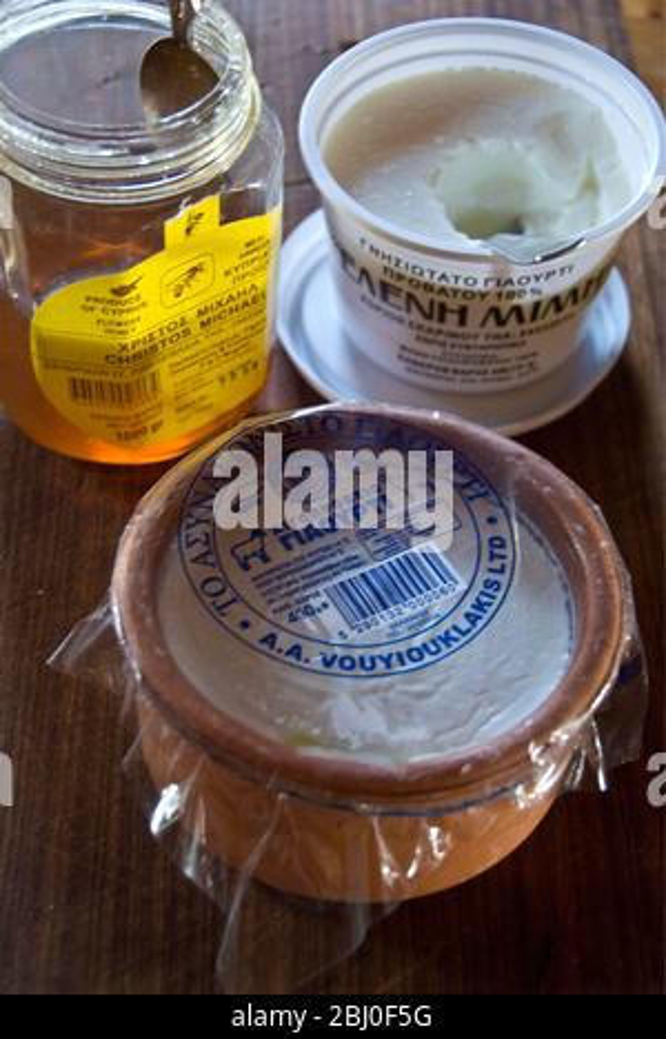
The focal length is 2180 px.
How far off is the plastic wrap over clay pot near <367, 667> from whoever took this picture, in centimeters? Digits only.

59.9

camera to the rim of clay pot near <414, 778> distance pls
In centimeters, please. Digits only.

56.3

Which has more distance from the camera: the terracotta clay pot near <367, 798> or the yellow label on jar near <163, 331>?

yellow label on jar

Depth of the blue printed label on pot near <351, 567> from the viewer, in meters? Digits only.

0.623

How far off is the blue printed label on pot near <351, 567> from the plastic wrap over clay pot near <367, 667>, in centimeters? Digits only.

3.6

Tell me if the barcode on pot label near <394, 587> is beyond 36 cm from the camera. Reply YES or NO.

YES.

